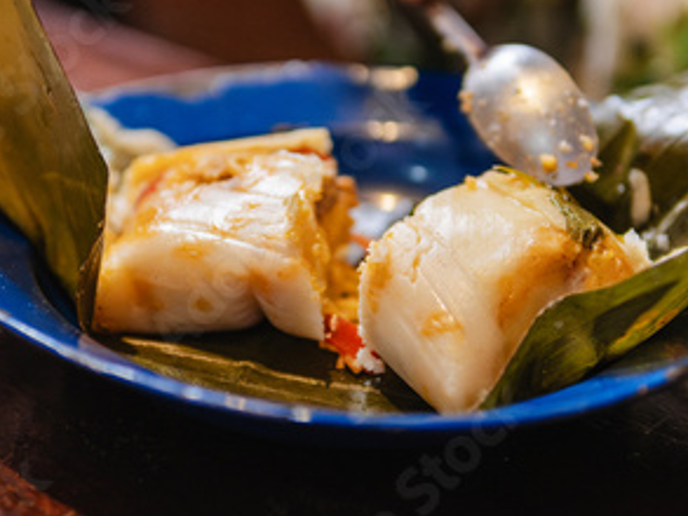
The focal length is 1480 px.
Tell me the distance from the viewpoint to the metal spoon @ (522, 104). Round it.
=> 17 inches
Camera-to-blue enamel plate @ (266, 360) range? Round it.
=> 14 inches
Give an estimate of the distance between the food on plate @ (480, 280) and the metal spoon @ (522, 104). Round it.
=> 4 inches
